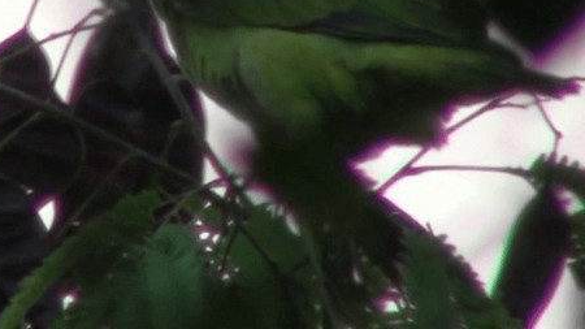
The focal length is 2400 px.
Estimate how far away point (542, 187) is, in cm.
76.7
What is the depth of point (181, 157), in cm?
95.5
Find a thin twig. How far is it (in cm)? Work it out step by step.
Location: (446, 134)
Edges: (376, 190), (508, 94)
Span in pixels = sqrt((508 - 376)**2 + (190 - 94)**2) = 163 px
Actual span ~ 4.6 cm
Distance = focal length * actual span / span in pixels = 2400 * 4.6 / 163 = 67.7 cm
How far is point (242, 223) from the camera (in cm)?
79.0
